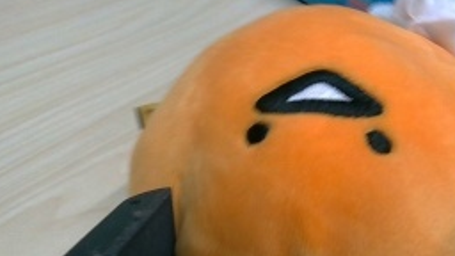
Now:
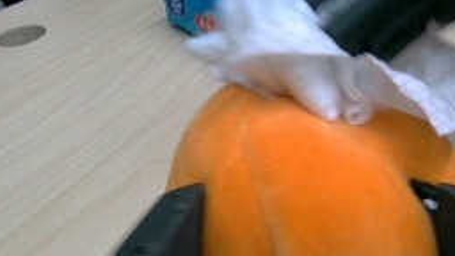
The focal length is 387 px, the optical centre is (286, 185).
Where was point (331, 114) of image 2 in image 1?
moved
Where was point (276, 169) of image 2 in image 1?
moved
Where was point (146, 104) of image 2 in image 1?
[225, 32]
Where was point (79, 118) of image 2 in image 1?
[157, 32]
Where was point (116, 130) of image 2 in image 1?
[196, 50]
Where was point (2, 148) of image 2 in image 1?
[79, 44]
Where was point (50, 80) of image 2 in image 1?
out of view
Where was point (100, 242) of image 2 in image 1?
hidden
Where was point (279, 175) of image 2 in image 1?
moved
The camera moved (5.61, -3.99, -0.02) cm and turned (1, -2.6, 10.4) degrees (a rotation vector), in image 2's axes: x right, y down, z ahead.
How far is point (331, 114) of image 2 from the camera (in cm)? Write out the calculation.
Same point in image 1: it moved, so can't triangulate
Depth ≈ 10.9 cm
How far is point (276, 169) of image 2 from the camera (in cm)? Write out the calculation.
Same point in image 1: it moved, so can't triangulate
Depth ≈ 9.9 cm
